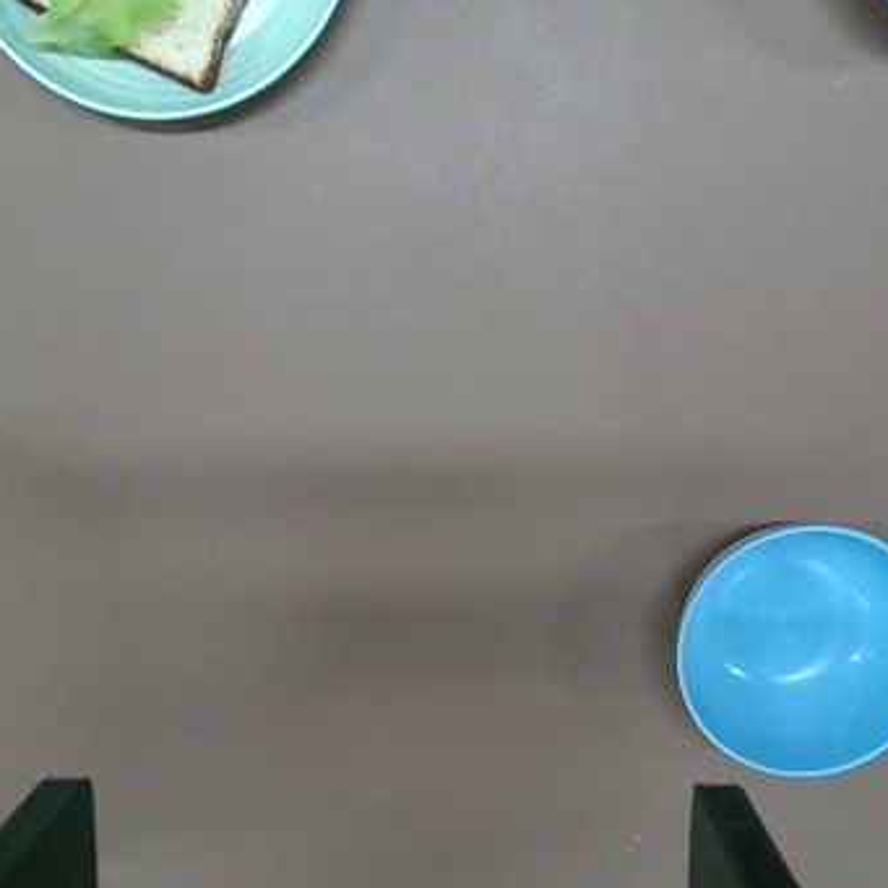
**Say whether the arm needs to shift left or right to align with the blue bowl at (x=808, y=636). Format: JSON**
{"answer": "right"}

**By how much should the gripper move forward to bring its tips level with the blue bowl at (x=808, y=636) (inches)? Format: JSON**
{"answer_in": 15.0}

